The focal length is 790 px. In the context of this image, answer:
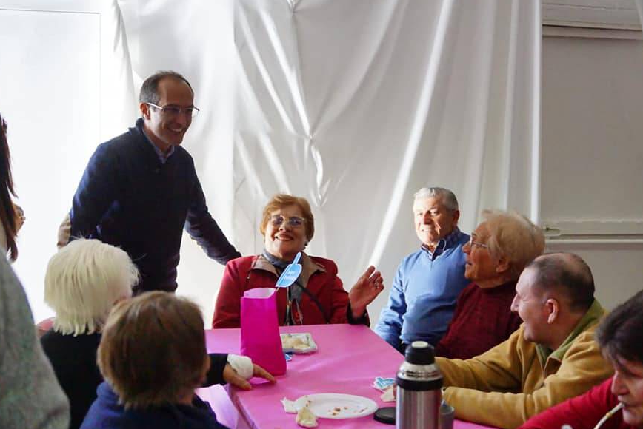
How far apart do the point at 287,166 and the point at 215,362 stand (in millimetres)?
1831

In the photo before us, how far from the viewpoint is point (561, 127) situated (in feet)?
14.9

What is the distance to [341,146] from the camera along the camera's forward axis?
13.1ft

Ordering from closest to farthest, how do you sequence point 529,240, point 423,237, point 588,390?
point 588,390
point 529,240
point 423,237

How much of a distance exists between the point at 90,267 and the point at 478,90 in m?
2.60

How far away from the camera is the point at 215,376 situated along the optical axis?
2179 millimetres

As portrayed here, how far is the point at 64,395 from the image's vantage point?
1.10 meters

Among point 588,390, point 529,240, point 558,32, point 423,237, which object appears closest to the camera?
point 588,390

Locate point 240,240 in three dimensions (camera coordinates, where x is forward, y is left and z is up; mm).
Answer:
(3824, 391, -127)

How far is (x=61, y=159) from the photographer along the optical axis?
3.74 meters

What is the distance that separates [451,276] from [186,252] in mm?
1272

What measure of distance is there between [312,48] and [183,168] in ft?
3.32

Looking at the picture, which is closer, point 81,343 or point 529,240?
point 81,343

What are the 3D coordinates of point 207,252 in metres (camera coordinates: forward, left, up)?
(3.61, 0.52, -0.17)

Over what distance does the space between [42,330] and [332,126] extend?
1.98m

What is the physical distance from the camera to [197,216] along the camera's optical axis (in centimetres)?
349

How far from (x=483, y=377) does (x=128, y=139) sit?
65.5 inches

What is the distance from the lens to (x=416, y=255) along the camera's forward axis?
140 inches

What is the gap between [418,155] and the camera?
4064 mm

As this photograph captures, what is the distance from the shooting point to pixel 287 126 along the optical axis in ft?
12.7

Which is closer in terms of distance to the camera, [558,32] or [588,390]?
[588,390]

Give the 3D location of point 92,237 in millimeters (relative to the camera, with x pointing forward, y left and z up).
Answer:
(3095, 894, -88)

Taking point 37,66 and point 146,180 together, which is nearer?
point 146,180
